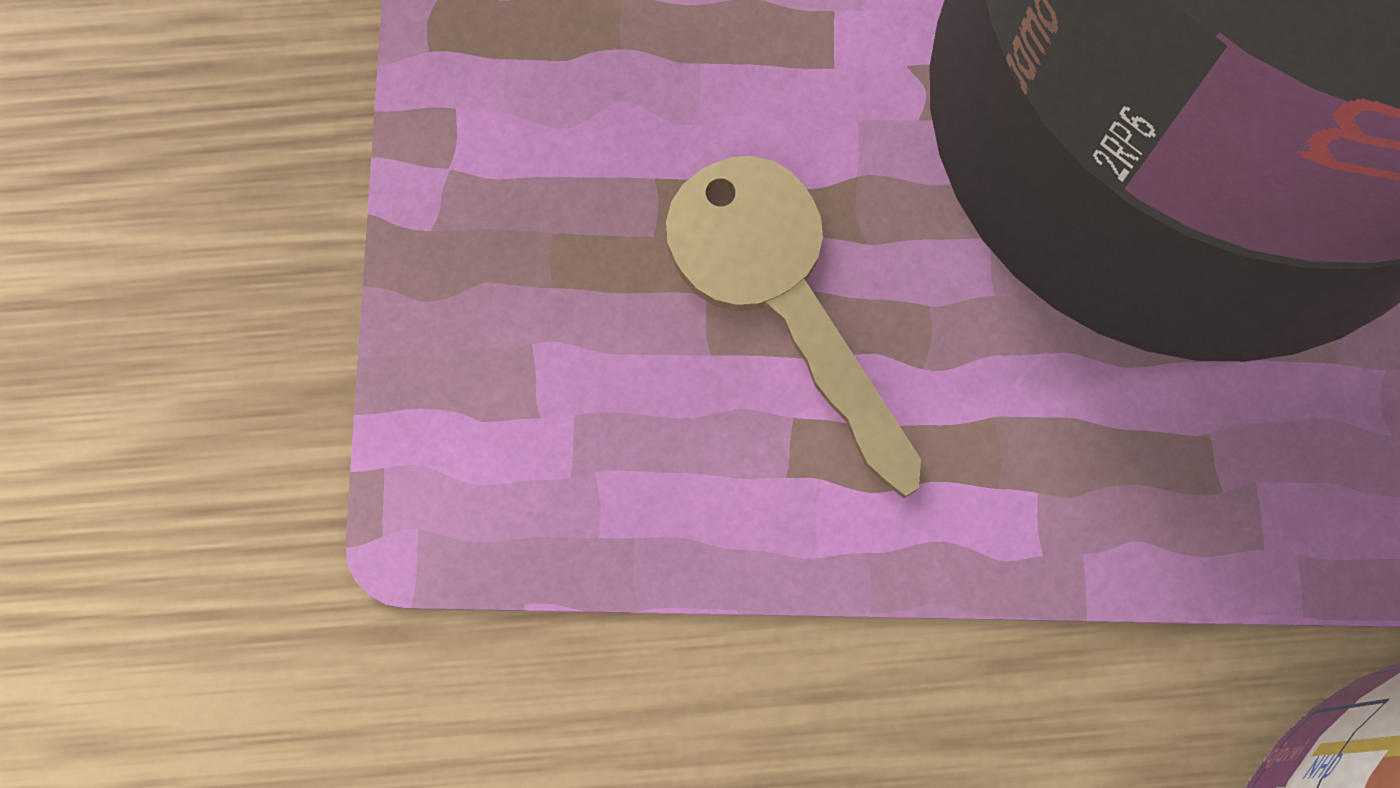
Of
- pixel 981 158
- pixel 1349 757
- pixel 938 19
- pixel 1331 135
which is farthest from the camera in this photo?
pixel 938 19

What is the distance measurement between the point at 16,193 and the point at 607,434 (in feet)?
0.284

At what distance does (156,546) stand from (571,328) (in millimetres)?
60

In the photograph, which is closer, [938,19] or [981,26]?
[981,26]

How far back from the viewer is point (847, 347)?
0.728ft

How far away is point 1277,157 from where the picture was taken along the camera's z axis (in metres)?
0.162

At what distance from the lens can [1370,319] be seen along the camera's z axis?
0.220 m

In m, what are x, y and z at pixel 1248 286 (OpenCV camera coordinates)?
(0.063, -0.012, 0.195)

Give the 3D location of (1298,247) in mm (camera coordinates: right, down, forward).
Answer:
(63, -16, 181)

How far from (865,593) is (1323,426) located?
64mm

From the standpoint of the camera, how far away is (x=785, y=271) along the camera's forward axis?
0.224 m

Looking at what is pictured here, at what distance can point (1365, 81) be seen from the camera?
0.144 metres

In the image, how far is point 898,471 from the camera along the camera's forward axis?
21.8cm

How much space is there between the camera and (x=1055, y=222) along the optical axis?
0.205 m

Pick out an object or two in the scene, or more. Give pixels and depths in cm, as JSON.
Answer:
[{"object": "key", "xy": [773, 274], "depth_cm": 22.4}]

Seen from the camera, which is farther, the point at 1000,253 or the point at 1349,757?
the point at 1000,253

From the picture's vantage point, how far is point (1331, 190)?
0.542 ft

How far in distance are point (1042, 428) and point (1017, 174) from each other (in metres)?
0.036
